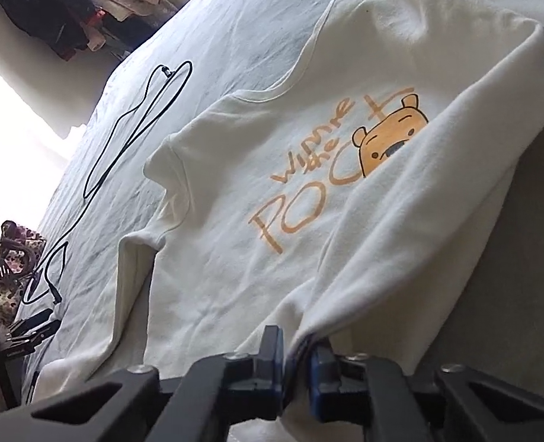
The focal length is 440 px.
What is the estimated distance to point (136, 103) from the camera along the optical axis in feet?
3.193

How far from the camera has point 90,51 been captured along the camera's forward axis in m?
2.449

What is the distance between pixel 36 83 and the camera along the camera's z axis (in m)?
2.135

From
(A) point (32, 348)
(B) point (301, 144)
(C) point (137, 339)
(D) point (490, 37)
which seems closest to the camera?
(D) point (490, 37)

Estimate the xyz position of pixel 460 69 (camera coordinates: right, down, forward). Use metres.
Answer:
(0.091, -0.074, 0.191)

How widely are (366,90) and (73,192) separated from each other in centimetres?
96.7

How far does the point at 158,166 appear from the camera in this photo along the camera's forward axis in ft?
1.272

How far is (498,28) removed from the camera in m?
0.156

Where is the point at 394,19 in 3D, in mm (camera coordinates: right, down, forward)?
(73, -122, 239)

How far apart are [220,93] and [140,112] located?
418mm

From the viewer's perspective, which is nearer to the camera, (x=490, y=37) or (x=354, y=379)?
(x=354, y=379)

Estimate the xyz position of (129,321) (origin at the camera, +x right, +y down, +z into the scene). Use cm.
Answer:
(-12.7, 8.9, 37.1)

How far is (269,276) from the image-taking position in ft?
0.805

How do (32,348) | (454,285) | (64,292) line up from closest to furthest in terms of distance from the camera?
(454,285), (32,348), (64,292)

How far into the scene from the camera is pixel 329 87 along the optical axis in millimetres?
297

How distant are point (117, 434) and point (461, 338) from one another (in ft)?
0.388

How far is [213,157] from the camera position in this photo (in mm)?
358

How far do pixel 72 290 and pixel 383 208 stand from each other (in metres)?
0.555

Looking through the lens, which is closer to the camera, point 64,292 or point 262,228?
point 262,228

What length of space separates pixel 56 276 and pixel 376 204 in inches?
28.36

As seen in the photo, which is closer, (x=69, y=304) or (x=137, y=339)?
(x=137, y=339)

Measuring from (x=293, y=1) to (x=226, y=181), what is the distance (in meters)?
0.293

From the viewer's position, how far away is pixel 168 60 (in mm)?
993
